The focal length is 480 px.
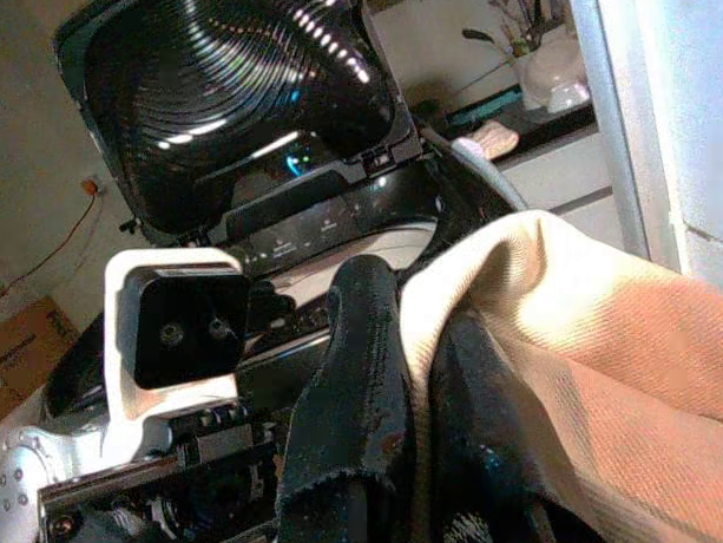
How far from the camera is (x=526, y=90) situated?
1.131 meters

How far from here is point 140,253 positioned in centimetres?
17.7

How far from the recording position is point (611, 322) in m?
0.096

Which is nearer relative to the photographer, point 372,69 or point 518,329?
point 518,329

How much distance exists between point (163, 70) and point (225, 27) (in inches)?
4.23

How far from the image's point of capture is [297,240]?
73.6cm

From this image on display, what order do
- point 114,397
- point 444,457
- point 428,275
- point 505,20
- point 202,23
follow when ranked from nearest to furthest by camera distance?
point 444,457 → point 428,275 → point 114,397 → point 202,23 → point 505,20

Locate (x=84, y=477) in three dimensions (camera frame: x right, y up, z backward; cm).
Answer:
(-8.0, -6.0, -13.9)

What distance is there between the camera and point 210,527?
148mm

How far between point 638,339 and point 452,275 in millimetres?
44

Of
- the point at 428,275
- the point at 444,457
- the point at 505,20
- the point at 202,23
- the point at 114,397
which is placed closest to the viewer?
the point at 444,457

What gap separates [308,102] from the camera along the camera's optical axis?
0.670 m

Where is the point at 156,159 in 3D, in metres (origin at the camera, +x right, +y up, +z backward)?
(-0.298, 0.162, -0.695)

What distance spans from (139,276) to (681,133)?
0.251 m

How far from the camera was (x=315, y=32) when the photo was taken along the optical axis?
0.630m

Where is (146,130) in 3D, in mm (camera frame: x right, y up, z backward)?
(-307, 202, -685)

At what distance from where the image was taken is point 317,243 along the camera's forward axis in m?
0.735

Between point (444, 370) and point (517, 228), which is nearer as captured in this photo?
point (444, 370)

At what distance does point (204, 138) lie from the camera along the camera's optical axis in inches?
26.93

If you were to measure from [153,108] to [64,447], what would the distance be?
592 millimetres

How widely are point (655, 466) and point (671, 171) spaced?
0.224 meters

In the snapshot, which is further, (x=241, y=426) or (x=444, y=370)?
(x=241, y=426)
